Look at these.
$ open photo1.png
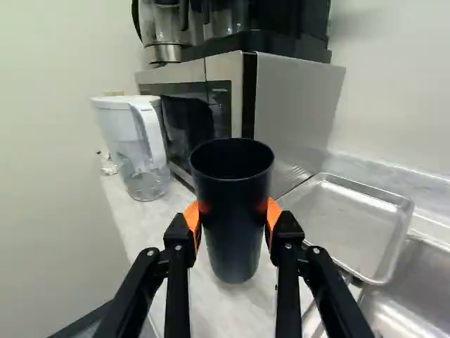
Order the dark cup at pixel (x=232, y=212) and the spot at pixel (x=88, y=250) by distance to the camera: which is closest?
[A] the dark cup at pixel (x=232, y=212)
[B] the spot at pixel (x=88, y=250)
[A]
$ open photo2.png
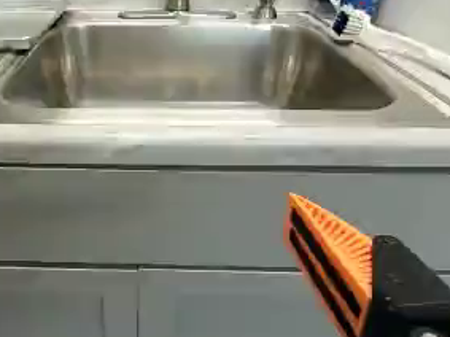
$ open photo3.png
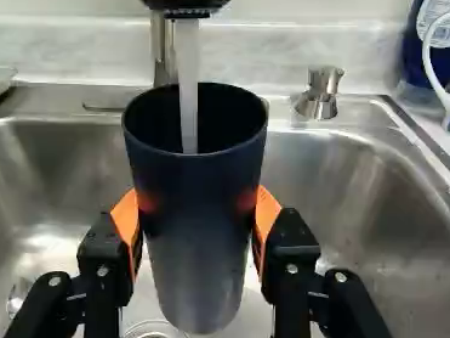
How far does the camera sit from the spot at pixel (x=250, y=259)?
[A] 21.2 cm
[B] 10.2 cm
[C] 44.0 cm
[C]
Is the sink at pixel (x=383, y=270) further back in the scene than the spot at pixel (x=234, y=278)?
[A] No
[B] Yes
[B]
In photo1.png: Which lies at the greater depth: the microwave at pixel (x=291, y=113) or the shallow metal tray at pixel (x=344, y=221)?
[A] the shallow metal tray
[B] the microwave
[A]
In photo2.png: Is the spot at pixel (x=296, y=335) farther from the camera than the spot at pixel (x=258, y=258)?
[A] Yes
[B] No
[A]
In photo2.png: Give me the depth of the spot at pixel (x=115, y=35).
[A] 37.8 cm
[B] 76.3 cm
[B]
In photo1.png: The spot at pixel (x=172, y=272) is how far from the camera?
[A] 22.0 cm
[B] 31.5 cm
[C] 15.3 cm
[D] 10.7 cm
[D]
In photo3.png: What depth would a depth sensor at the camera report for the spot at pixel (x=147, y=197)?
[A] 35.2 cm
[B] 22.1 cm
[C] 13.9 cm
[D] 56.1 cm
[C]
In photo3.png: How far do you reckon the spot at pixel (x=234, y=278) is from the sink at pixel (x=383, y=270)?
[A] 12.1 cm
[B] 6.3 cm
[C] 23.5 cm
[C]
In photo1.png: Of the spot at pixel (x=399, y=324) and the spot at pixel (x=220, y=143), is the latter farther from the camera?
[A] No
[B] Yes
[A]
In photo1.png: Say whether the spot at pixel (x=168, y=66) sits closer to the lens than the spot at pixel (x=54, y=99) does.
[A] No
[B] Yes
[B]
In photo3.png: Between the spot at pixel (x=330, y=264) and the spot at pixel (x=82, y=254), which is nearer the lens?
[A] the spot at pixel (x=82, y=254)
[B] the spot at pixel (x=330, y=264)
[A]
